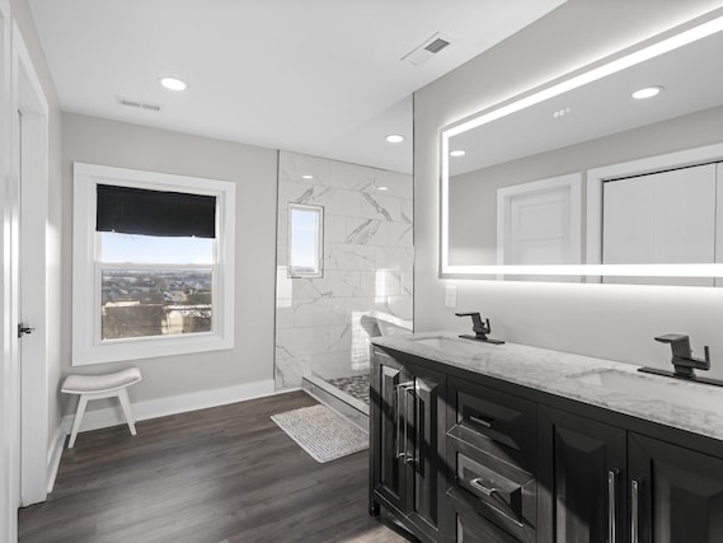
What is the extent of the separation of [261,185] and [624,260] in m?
3.23

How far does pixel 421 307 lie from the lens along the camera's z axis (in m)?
2.69

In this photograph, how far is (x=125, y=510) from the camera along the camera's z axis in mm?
2200

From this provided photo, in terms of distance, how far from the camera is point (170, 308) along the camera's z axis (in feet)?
12.1

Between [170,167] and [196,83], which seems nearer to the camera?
[196,83]

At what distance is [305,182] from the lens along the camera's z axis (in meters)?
4.29

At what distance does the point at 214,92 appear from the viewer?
2809mm

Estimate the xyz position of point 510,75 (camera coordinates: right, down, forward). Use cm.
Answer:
(77, -102, 213)

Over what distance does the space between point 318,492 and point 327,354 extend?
2116 mm

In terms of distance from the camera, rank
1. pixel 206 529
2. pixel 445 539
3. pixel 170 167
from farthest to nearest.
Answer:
pixel 170 167 → pixel 206 529 → pixel 445 539

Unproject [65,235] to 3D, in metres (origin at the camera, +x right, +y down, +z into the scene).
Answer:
(-2.28, -0.27, 3.17)

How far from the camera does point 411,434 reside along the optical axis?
1.90m

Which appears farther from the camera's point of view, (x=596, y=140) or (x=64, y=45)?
(x=64, y=45)

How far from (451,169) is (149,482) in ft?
8.56

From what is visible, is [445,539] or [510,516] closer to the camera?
[510,516]

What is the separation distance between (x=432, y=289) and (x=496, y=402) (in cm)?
116

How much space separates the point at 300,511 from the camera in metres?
2.20

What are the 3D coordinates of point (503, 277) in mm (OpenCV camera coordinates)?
(756, 34, 2174)

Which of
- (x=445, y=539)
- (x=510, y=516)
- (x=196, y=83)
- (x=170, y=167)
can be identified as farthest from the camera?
(x=170, y=167)

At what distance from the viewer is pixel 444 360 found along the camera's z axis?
1719mm

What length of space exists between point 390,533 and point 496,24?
256 centimetres

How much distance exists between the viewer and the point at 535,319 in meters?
2.01

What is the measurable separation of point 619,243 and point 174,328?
3.48m
